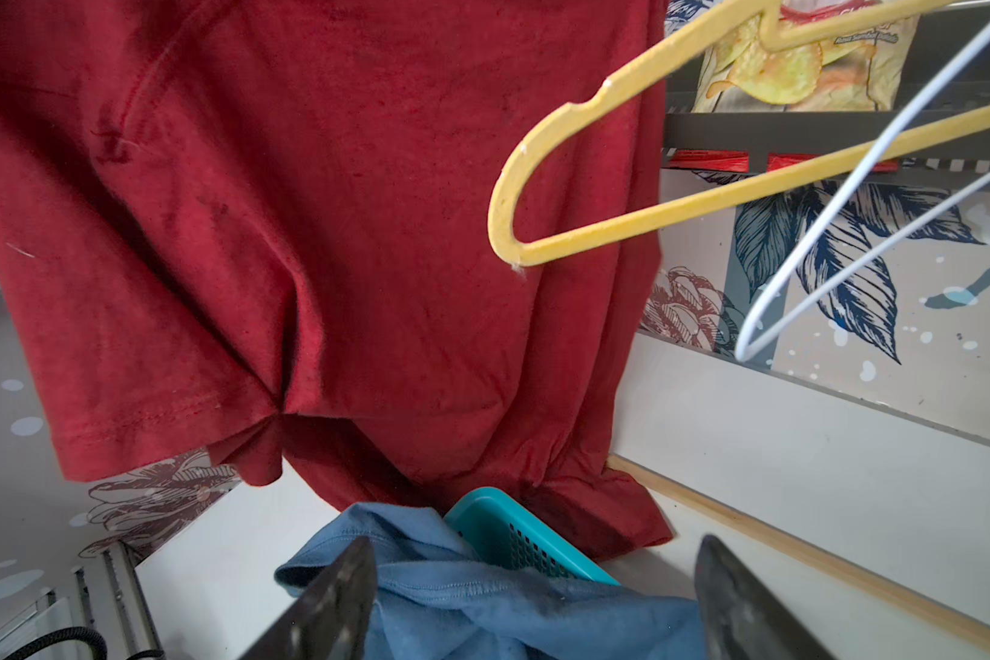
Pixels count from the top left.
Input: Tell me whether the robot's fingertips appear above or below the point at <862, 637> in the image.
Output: above
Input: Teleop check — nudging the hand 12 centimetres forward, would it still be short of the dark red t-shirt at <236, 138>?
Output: yes
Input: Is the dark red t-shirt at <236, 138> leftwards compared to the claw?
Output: yes
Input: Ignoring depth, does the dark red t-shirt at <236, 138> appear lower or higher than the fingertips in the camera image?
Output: higher
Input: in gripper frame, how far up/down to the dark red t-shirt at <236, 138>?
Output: 7.2 centimetres up
